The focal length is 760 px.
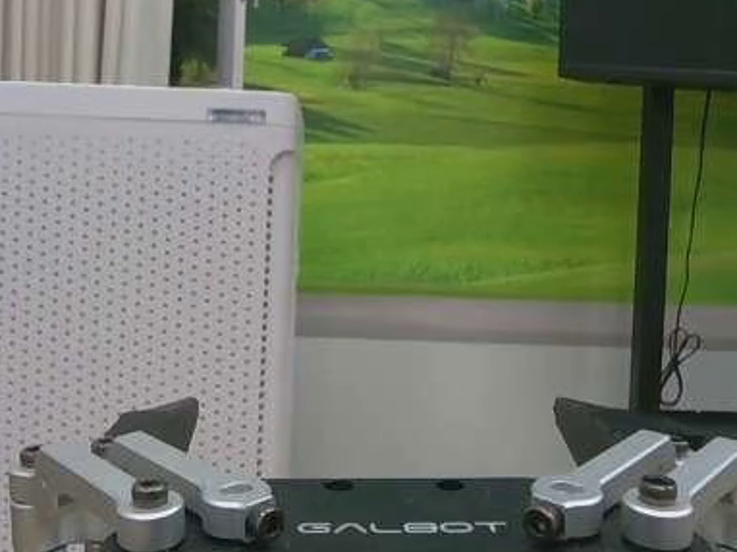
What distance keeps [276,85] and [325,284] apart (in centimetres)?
38.3

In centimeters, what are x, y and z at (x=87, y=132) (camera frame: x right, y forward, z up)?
(-34.4, 89.9, 17.6)

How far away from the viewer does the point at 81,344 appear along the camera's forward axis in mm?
912

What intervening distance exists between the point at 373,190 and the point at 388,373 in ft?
1.15

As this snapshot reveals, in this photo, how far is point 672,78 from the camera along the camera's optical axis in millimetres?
1175

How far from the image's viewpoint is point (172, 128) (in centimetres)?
90.5

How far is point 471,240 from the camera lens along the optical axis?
1.44 metres

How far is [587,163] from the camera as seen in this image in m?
1.43

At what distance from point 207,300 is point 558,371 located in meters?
0.79

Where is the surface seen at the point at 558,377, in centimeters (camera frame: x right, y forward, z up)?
(35.8, 146.2, -19.1)

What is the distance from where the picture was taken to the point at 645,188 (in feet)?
4.30

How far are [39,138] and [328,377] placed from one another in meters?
0.74

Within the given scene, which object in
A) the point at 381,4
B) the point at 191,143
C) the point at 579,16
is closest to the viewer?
the point at 191,143

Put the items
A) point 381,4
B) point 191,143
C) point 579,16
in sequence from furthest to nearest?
point 381,4, point 579,16, point 191,143

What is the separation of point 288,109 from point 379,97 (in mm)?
540

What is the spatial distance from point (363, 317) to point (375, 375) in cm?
11.3

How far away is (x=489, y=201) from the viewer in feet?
4.70

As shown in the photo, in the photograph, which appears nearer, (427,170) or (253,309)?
(253,309)

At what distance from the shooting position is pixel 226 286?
91.7 cm

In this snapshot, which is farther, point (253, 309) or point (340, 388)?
point (340, 388)

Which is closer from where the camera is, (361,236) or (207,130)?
(207,130)

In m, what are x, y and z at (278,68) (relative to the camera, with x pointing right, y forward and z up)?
(-0.171, 1.400, 0.392)

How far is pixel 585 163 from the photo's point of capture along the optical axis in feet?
4.70
